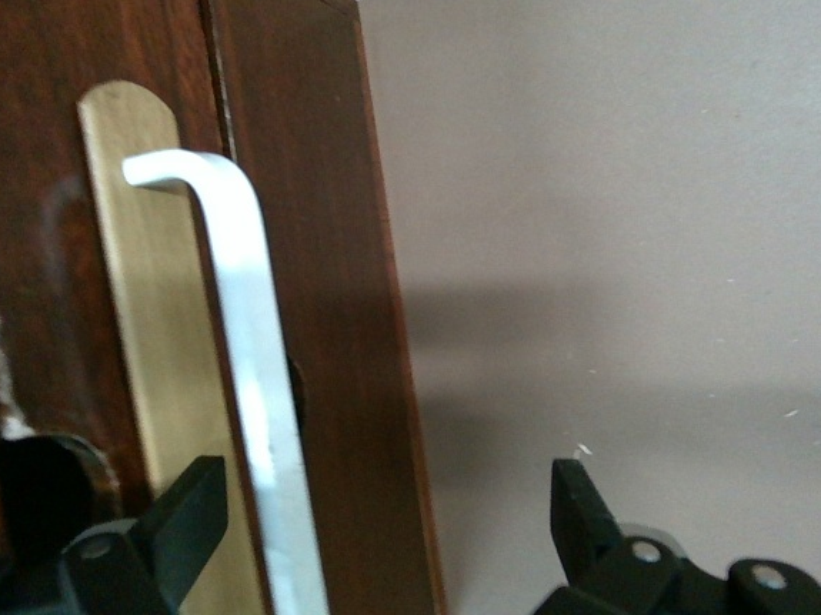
Measured from the fingertips, the closed drawer located at (x=149, y=258) is 95 mm away.
